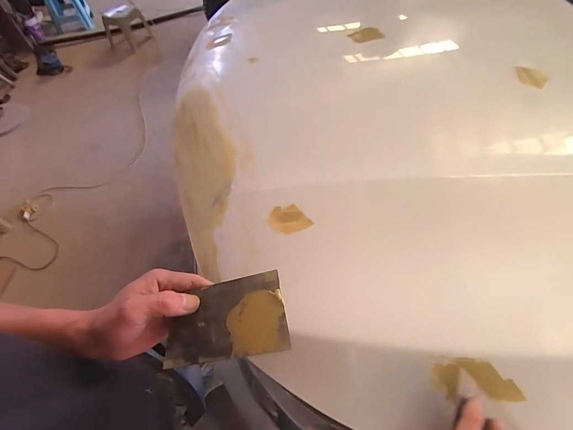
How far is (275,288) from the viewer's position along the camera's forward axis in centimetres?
32.1

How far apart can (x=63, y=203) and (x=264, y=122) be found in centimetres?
195.7

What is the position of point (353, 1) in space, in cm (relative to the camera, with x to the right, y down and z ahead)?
(20.2, -64.1, 99.6)

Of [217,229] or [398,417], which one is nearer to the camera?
[398,417]

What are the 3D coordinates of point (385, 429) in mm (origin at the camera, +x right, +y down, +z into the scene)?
(119, 258, 398)

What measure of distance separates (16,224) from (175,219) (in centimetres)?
101.8

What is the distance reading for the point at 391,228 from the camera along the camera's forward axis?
1.743 ft

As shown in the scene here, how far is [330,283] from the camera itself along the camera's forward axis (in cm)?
55.5

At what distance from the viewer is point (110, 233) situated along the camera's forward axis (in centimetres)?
216.6

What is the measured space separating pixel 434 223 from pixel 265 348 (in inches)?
13.46

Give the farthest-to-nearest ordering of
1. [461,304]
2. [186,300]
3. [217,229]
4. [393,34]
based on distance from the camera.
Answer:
[393,34], [217,229], [461,304], [186,300]

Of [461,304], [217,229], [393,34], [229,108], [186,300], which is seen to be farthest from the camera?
[393,34]

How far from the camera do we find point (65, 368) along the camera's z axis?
32.6 cm

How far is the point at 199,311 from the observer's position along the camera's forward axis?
34.5 cm

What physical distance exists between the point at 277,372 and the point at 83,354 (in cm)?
24.0

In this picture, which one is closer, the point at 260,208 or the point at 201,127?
the point at 260,208

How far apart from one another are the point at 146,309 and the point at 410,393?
0.32 m

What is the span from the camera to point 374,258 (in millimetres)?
540

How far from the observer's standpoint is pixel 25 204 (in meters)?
2.18

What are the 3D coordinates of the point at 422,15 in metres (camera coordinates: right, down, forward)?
(0.395, -0.580, 0.963)

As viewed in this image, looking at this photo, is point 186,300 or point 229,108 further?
point 229,108

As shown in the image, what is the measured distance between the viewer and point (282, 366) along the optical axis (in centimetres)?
45.6

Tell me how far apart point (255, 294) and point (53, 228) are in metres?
2.35
